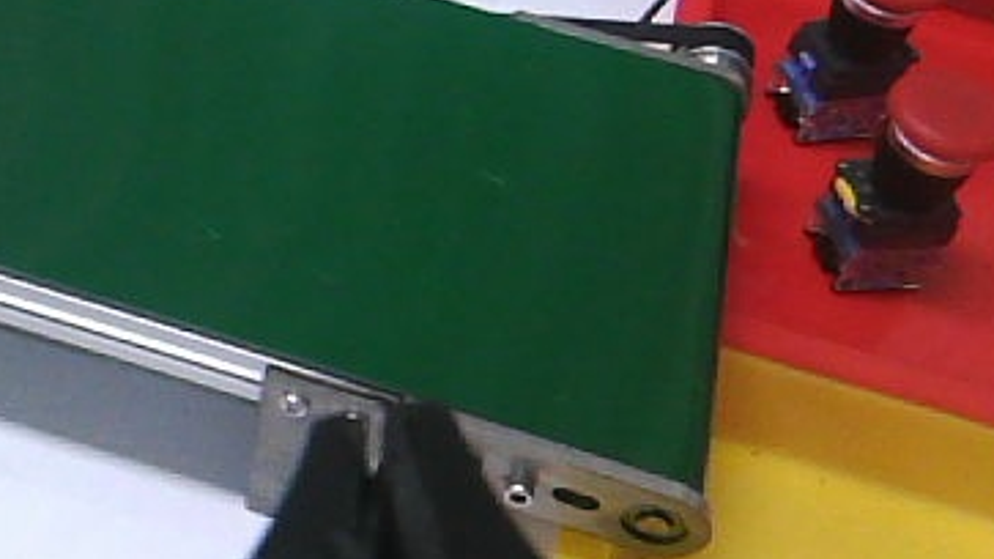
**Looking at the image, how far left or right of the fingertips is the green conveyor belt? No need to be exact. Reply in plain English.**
To line the gripper up with the green conveyor belt, it needs to move 5 cm to the left.

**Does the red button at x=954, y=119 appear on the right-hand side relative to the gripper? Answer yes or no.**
yes

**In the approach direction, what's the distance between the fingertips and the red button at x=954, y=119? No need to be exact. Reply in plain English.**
Along where the gripper points, the separation between its tips and the red button at x=954, y=119 is 29 cm.

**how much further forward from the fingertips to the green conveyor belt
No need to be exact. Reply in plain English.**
Along the gripper's pointing direction, the green conveyor belt lies ahead of the fingertips by 26 cm.

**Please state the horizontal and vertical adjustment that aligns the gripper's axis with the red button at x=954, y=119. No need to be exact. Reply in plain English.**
In the tool frame, pointing the fingers straight at the red button at x=954, y=119 calls for a shift of 17 cm to the right and 7 cm down.

